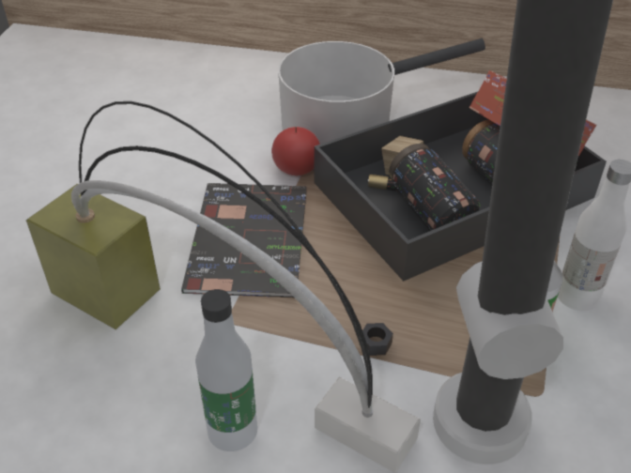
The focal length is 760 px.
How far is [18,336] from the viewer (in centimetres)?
102.1

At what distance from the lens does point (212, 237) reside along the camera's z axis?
45.22 inches

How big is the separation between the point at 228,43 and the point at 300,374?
859 millimetres

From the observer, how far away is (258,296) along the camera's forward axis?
1073 millimetres

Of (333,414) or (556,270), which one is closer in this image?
(333,414)

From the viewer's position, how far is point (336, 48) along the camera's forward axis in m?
1.38

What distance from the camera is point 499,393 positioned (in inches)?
32.40

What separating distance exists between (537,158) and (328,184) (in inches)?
24.69

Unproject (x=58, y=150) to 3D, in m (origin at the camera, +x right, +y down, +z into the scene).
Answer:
(-0.445, -0.149, 1.325)

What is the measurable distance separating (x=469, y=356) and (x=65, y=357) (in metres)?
0.52

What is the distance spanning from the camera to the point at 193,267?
1.10 meters

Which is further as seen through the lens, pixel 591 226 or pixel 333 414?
pixel 591 226

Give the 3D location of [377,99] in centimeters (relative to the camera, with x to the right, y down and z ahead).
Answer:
(10.4, -22.8, 125.9)

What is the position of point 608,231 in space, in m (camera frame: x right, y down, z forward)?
(0.372, -0.007, 0.956)

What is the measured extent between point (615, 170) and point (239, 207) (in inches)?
22.13

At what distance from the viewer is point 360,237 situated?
3.815 feet

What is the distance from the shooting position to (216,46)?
62.68 inches

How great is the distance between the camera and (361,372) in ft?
2.81

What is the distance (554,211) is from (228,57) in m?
1.05

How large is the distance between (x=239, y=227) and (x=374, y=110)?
30.9cm
